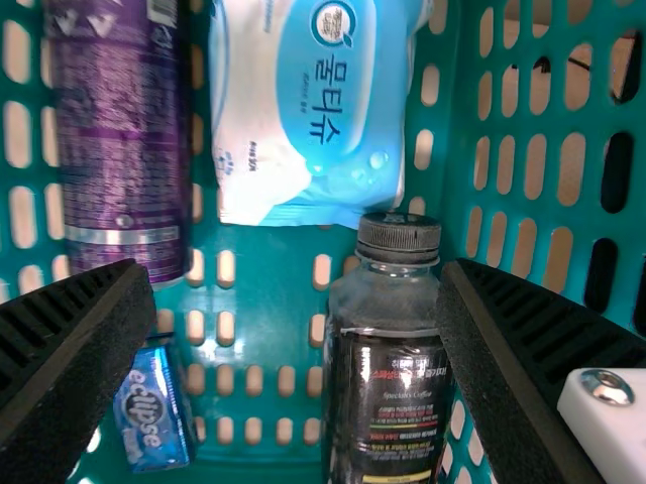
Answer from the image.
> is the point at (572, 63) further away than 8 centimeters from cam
yes
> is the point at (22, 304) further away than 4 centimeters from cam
yes
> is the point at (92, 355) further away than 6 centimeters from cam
yes
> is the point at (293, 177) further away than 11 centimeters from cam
yes
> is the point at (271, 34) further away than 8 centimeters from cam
yes
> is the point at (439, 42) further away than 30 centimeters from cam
no
